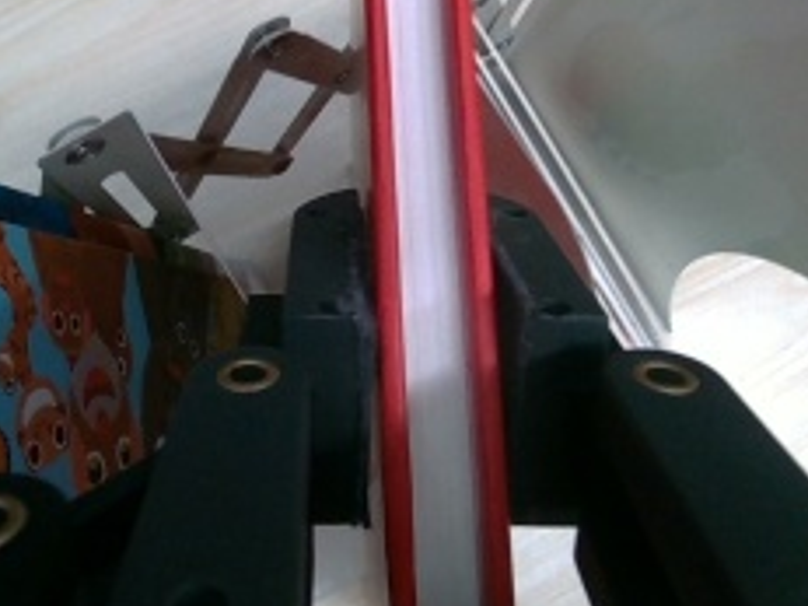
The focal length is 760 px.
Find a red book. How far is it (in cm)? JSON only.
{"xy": [424, 134], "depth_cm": 8.5}
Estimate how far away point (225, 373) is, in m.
0.073
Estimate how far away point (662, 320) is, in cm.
32.2
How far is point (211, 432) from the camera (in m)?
0.064
